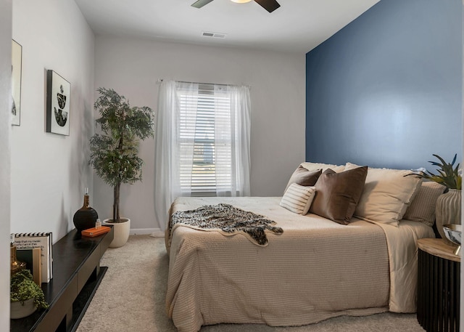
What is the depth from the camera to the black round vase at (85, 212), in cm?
282.2
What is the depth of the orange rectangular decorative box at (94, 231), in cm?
273.3
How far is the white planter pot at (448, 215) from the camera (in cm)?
207.6
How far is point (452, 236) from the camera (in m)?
1.833
